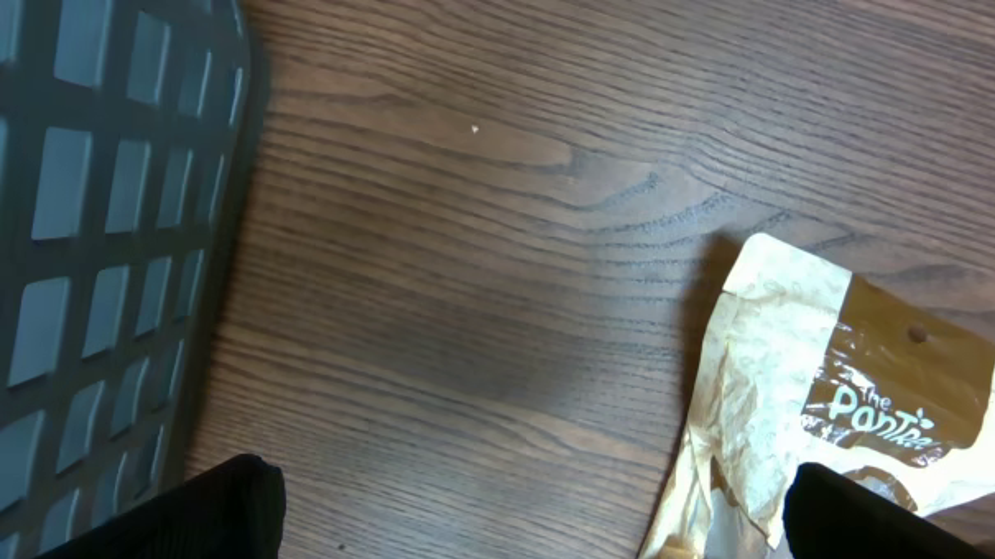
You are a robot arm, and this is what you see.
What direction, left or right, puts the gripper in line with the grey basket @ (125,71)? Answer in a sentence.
To line up with the grey basket, the gripper must shift left.

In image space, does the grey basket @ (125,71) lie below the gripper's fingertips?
No.

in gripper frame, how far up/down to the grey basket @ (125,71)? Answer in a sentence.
For the arm to point straight at the grey basket @ (125,71), its up/down shift in the gripper's own frame is 6 cm up.

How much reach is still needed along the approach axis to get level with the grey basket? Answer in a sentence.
The fingertips would draw even with the grey basket after a forward move of 7 cm.

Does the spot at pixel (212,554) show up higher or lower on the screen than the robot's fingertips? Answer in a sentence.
In the photo, the spot at pixel (212,554) appears lower than the robot's fingertips.

